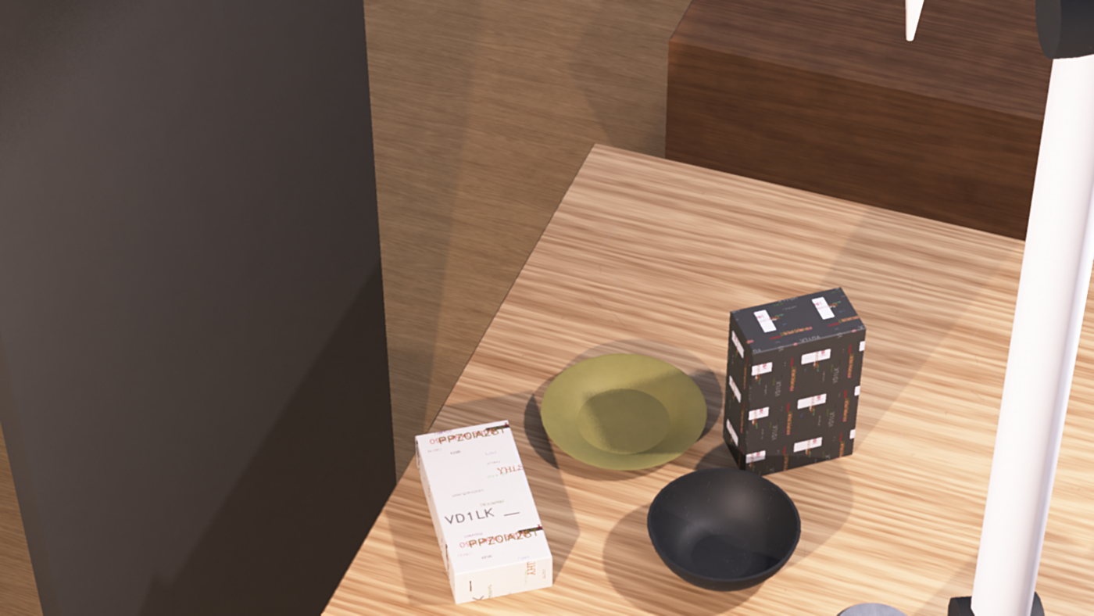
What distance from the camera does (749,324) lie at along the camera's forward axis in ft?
7.051

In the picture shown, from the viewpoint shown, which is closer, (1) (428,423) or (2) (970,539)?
(2) (970,539)

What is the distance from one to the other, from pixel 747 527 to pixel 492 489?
22.8 centimetres

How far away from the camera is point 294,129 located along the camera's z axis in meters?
2.499

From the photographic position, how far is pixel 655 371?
231.5 centimetres

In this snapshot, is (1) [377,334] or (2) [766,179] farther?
(2) [766,179]

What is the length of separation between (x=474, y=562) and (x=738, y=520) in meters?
0.245

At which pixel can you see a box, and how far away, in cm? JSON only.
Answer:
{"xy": [793, 381], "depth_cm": 216.1}

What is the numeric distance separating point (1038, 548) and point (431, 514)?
569mm

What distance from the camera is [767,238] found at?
2478mm

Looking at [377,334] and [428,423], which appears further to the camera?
[428,423]

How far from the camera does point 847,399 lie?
2.198m

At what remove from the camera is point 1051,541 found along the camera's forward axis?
85.48 inches

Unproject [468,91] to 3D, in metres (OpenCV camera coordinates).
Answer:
(-0.127, -0.350, 3.985)

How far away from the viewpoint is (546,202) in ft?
12.387

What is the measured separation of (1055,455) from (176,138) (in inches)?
34.19

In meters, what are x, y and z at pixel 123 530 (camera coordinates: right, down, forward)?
(-0.402, 0.211, 2.332)

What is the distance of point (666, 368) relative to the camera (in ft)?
7.592
